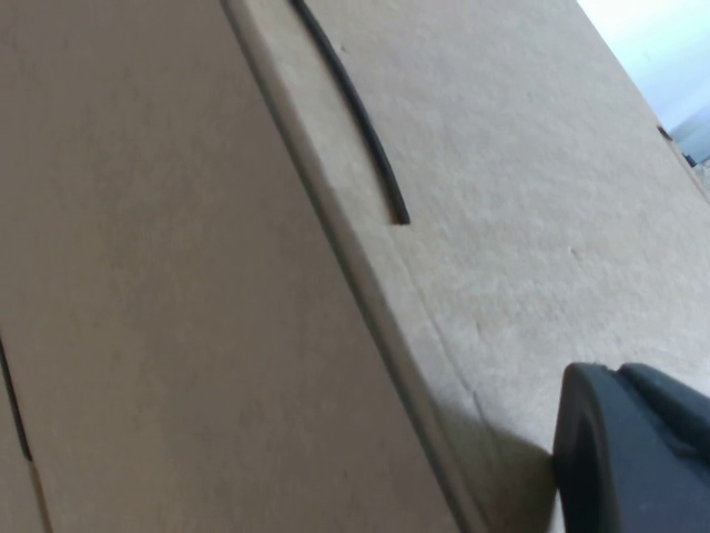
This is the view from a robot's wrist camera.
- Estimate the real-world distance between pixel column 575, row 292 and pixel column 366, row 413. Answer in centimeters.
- 7.2 centimeters
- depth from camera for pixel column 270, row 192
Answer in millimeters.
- 119 millimeters
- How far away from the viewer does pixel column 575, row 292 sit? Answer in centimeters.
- 15.8 centimeters
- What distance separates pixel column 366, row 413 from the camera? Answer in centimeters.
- 10.9 centimeters
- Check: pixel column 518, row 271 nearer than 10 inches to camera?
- yes
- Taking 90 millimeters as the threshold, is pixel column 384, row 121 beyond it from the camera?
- yes
